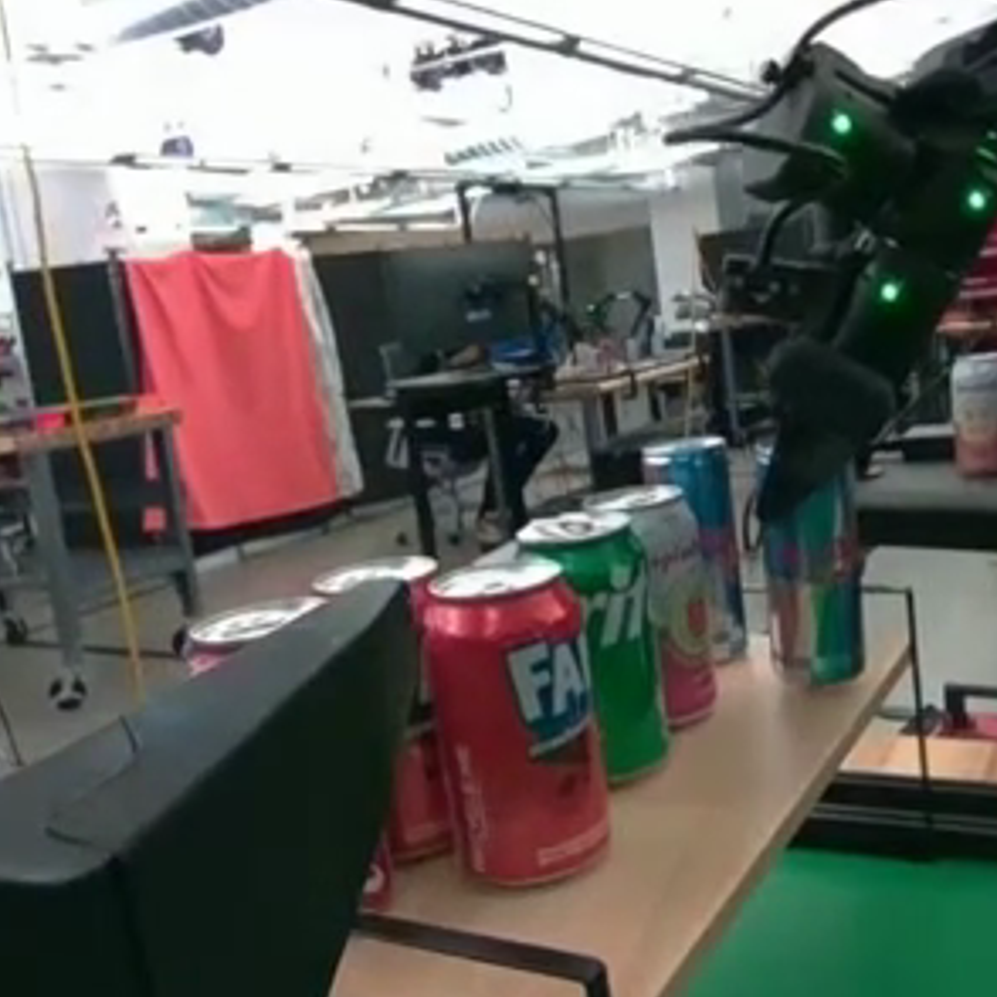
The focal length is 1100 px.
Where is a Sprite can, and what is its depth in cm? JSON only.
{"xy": [584, 540], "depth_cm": 50.3}
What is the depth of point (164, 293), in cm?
492.9
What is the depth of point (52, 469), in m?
3.99
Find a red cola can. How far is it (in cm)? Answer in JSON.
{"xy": [418, 832], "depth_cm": 45.8}
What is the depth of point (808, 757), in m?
0.53
